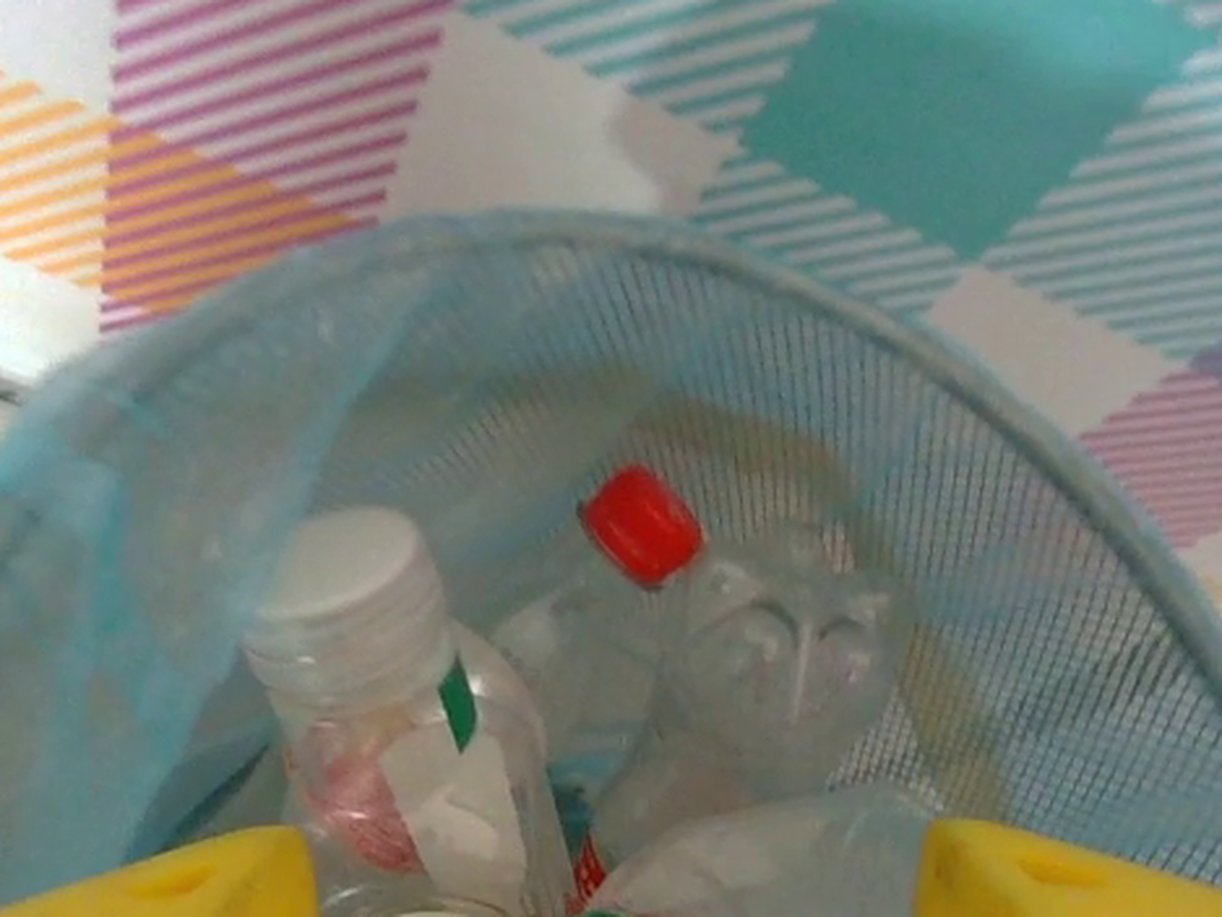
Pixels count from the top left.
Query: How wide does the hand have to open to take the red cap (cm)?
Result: 3.0
